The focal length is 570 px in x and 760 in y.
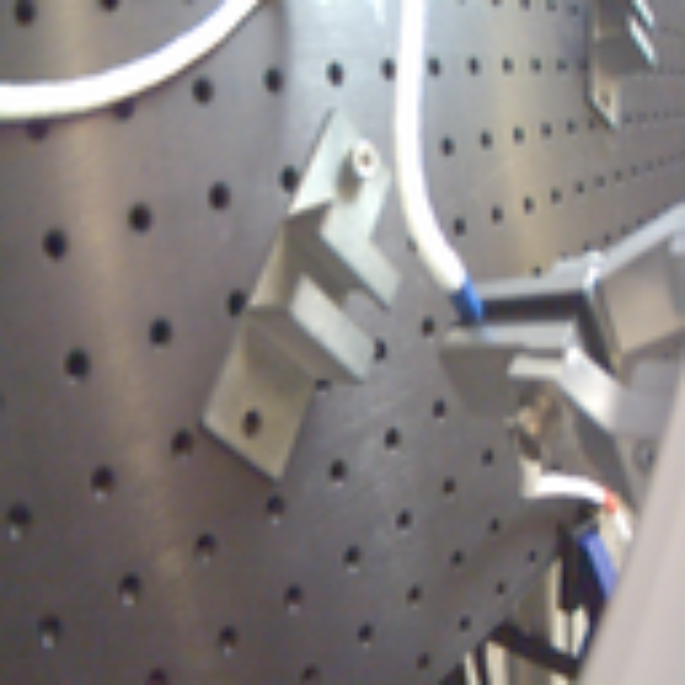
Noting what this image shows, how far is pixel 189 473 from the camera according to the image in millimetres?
153

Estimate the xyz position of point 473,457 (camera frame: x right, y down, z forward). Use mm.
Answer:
(51, 34, 222)

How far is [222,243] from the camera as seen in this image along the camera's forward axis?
15.8 cm

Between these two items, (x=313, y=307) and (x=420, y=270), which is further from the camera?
(x=420, y=270)

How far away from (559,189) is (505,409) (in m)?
0.162

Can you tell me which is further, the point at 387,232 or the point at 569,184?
the point at 569,184

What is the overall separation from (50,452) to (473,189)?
169 millimetres

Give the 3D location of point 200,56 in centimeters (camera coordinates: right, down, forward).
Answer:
(-4.3, -6.3, 15.1)

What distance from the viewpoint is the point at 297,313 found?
0.141 meters

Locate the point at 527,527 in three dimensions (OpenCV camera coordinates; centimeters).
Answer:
(8.3, 6.3, 24.6)

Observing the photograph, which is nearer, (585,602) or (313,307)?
(313,307)

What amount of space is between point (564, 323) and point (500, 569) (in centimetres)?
15.2

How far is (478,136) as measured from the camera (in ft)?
0.726

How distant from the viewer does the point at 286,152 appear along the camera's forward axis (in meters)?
0.169

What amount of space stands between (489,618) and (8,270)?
21.1 cm

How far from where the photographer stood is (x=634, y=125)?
1.026 ft

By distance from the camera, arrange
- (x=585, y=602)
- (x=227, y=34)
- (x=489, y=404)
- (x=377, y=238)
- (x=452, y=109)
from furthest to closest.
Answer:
(x=585, y=602), (x=452, y=109), (x=377, y=238), (x=227, y=34), (x=489, y=404)

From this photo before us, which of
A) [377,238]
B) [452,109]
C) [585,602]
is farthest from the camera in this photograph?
[585,602]

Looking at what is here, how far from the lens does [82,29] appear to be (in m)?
0.131

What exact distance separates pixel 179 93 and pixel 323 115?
0.049 metres

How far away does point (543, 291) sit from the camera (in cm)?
11.8

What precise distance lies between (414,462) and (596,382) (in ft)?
0.371

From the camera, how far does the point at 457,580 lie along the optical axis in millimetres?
219
